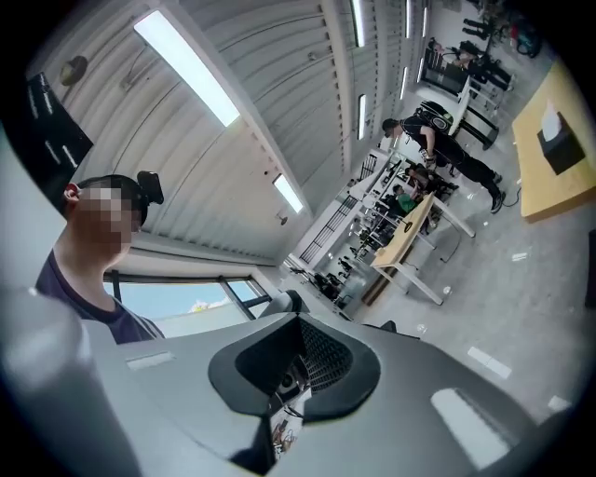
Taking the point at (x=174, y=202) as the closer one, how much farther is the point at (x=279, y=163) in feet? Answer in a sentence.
The point at (x=279, y=163) sits 2.1 feet further back.
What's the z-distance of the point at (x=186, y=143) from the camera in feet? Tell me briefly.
Roughly 3.4 feet from the viewpoint.
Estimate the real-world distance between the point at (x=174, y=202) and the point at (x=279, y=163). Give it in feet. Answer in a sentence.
I'd say 4.9 feet.
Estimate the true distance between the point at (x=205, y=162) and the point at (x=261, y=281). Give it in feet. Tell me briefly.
Around 8.2 feet, point to point.
